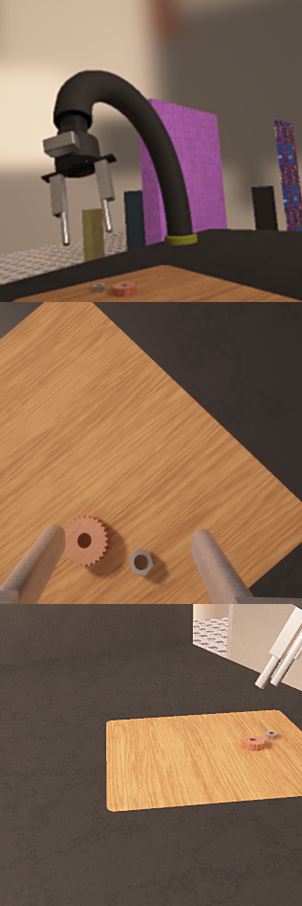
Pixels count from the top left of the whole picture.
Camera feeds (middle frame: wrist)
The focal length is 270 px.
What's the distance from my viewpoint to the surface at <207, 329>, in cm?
Looks like 24.5 cm.
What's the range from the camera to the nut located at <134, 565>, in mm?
Estimated at 197 mm.
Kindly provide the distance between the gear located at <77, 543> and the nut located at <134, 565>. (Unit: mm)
I get 46 mm.
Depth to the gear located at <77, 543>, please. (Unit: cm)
Around 20.3 cm.
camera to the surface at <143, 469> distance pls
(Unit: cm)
22.2 cm from the camera.
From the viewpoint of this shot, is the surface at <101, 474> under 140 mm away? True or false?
false
